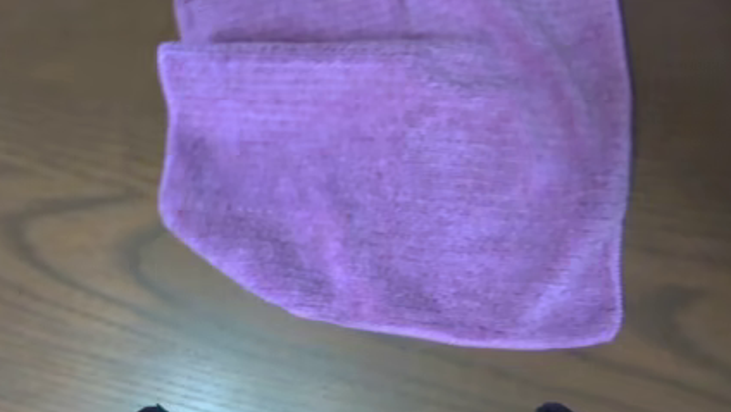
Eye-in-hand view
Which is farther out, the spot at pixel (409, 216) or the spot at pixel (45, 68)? The spot at pixel (45, 68) is farther.
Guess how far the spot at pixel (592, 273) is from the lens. About 32.3 cm from the camera.
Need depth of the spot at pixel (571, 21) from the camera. 35.8 cm from the camera.
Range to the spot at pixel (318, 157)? Looks like 36.6 cm.
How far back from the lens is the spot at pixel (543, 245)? Roughly 33.2 cm from the viewpoint.
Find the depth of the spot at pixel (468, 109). Estimated at 35.7 cm.
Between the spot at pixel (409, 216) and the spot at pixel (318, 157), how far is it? roughly 7.1 cm
